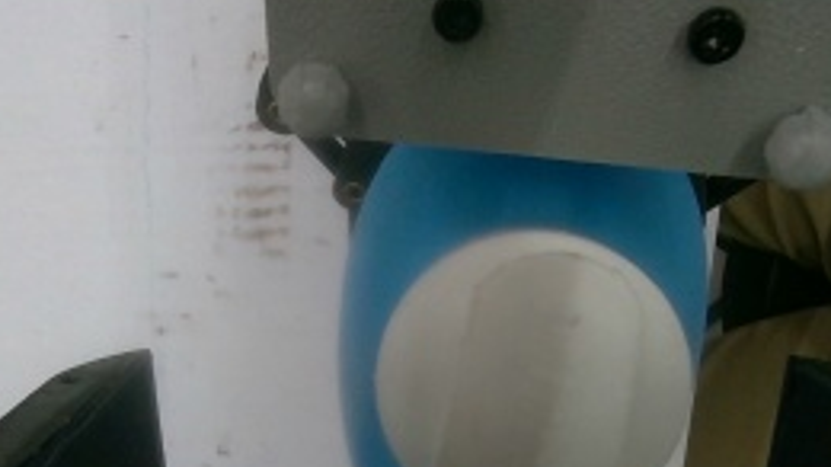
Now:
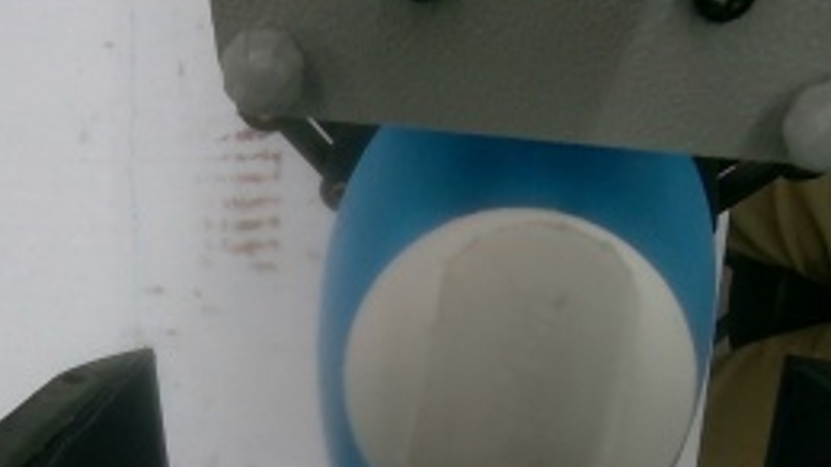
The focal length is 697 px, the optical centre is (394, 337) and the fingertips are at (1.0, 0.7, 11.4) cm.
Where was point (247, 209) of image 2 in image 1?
[258, 197]
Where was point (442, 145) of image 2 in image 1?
[463, 163]
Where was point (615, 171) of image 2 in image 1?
[620, 190]
